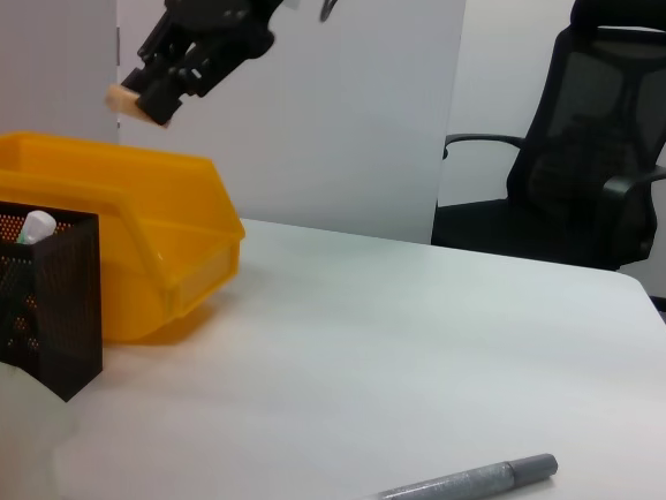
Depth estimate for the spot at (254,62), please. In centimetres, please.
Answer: Roughly 83 cm.
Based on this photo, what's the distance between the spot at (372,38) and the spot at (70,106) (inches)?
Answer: 13 in or so.
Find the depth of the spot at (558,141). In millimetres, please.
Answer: Close to 2231 mm.
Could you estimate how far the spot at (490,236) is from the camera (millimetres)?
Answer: Depth: 1981 mm.
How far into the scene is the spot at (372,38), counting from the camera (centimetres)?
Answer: Estimated at 81 cm.
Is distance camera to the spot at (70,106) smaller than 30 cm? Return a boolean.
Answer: False
